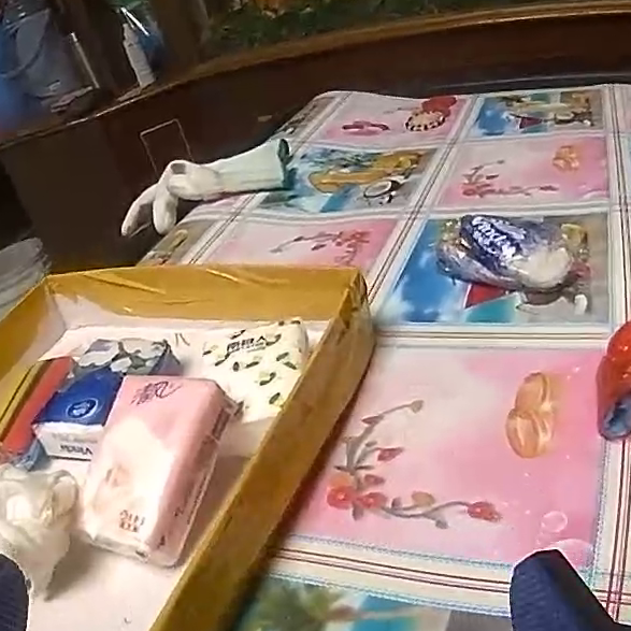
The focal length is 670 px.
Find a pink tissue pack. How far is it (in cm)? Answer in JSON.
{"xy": [156, 462], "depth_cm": 26.1}
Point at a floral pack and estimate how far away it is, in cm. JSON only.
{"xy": [258, 363], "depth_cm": 31.5}
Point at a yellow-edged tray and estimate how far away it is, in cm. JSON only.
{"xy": [345, 328], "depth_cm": 31.0}
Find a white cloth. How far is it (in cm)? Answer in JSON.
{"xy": [16, 517], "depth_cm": 25.1}
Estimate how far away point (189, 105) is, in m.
1.552
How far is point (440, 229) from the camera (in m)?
0.430
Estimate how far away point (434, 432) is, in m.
0.286
